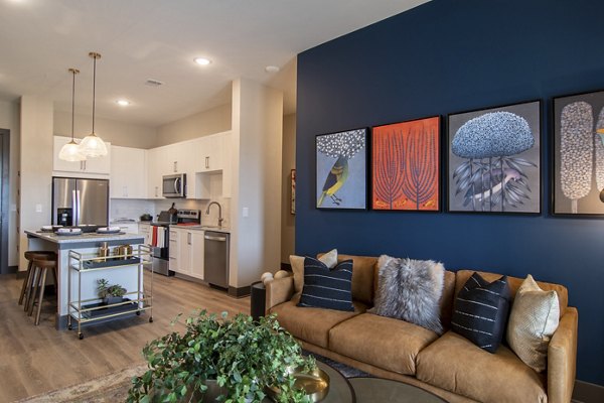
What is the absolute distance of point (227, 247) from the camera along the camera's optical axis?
5.04m

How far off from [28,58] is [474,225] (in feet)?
17.7

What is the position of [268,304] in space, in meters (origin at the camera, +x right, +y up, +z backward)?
(-0.30, -0.92, -3.09)

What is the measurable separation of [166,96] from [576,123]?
214 inches

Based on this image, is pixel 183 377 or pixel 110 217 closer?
pixel 183 377

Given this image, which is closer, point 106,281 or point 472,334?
point 472,334

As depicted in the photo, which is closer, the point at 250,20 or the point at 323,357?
the point at 323,357

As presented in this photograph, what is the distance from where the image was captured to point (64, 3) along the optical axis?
3121 mm

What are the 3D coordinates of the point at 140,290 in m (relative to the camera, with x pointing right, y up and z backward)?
(-1.93, -1.07, -4.14)

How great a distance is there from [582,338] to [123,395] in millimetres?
3125

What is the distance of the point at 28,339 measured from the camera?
130 inches

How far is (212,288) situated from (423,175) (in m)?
3.75

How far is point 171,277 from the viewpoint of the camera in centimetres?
623

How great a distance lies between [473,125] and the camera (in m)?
2.75

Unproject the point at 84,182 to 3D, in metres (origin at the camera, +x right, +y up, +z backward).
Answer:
(-4.04, 0.35, -6.42)

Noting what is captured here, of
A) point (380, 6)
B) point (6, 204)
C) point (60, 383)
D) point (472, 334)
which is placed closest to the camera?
point (472, 334)

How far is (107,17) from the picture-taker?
334cm

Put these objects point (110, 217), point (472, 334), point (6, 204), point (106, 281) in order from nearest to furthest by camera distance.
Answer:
point (472, 334) → point (106, 281) → point (6, 204) → point (110, 217)

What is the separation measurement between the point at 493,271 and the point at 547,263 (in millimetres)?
351

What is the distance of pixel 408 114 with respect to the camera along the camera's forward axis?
10.5 ft

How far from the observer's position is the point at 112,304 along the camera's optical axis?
374 centimetres

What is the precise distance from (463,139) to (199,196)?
4.64 meters

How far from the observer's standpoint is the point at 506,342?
2.15m
